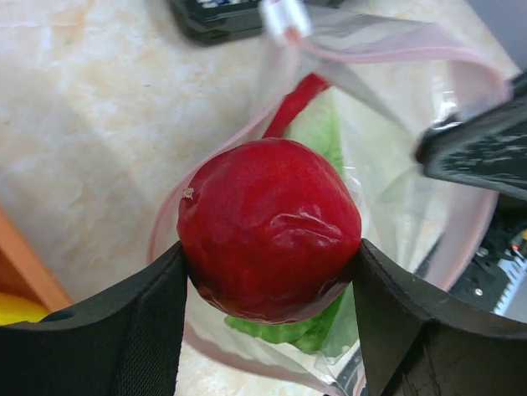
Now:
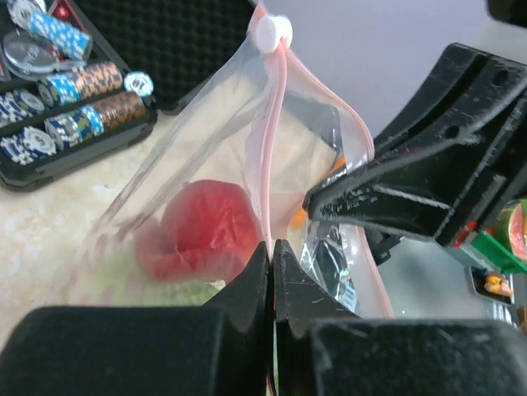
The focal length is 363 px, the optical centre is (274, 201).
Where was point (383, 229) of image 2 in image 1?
moved
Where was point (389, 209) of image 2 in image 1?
moved
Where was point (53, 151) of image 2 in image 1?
[237, 1]
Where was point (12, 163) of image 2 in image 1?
[196, 4]
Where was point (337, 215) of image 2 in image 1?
moved
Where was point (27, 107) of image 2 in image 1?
out of view
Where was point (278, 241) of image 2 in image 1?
moved
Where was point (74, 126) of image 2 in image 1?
out of view
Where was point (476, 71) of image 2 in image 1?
moved
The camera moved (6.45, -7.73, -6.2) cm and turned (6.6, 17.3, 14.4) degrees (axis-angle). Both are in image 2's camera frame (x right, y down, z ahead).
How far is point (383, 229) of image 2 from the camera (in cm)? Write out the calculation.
Match in image 1: it moved, so can't triangulate
Estimated depth ≈ 20.7 cm
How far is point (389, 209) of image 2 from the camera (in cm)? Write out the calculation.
Match in image 1: it moved, so can't triangulate
Estimated depth ≈ 20.3 cm
